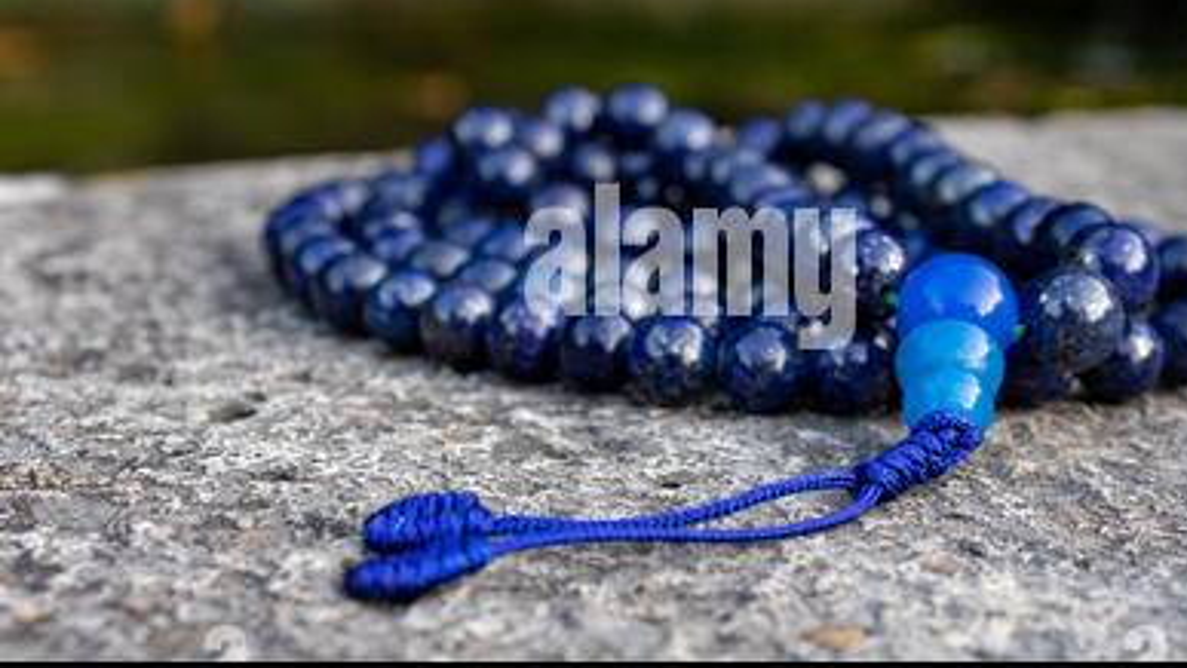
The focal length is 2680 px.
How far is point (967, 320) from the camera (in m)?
0.264
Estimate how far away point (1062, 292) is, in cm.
26.6
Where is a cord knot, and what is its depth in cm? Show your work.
Position in the image: (415, 571)
Edge pixels: (345, 586), (489, 550)
Size in the image = √((489 - 345)² + (586 - 550)²) = 148 px
Actual size ≈ 1.3 cm
Distance = focal length · actual size / size in the image = 2680 · 1.3 / 148 = 23.5 cm
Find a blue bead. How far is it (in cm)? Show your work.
Position in the image: (958, 295)
Edge pixels: (903, 289), (1016, 304)
Size in the image = √((1016 - 903)² + (304 - 289)²) = 114 px
Actual size ≈ 1.1 cm
Distance = focal length · actual size / size in the image = 2680 · 1.1 / 114 = 25.9 cm
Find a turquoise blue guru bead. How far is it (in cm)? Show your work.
Position in the image: (955, 338)
Edge pixels: (946, 412), (964, 255)
Size in the image = √((964 - 946)² + (412 - 255)²) = 158 px
Actual size ≈ 1.5 cm
Distance = focal length · actual size / size in the image = 2680 · 1.5 / 158 = 25.4 cm
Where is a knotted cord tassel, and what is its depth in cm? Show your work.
Position in the image: (486, 537)
Edge pixels: (345, 580), (976, 445)
Size in the image = √((976 - 345)² + (580 - 445)²) = 645 px
Actual size ≈ 5.8 cm
Distance = focal length · actual size / size in the image = 2680 · 5.8 / 645 = 24.1 cm
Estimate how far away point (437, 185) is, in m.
0.332
